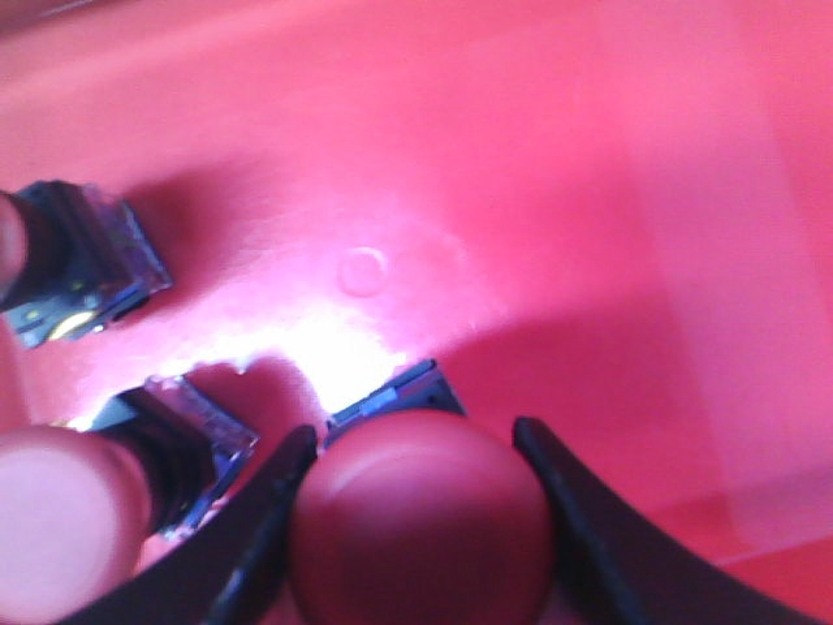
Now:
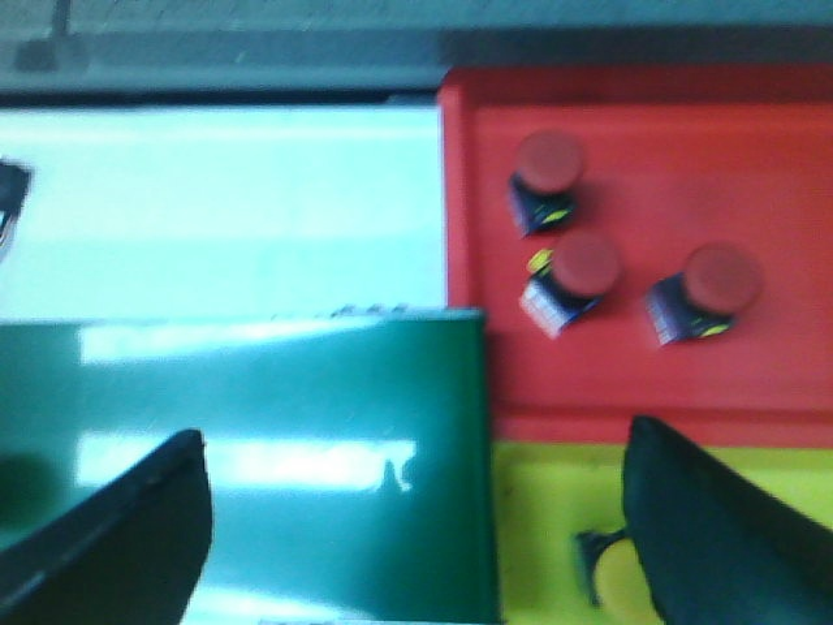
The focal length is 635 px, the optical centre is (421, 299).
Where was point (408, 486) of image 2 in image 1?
out of view
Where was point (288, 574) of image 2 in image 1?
out of view
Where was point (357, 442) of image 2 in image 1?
out of view
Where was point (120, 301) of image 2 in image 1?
out of view
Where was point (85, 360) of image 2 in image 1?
out of view
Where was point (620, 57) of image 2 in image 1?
out of view
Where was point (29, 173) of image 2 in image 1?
out of view
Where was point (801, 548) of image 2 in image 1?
on the gripper
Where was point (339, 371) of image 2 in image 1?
out of view
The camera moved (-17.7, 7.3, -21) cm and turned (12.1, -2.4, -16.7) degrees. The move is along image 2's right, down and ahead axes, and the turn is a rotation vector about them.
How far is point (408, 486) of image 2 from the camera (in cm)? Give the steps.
Same point in image 1: out of view, so can't triangulate
Depth by eye ~ 30.9 cm
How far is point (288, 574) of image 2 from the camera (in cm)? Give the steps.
Same point in image 1: out of view, so can't triangulate
Depth by eye ~ 30.1 cm
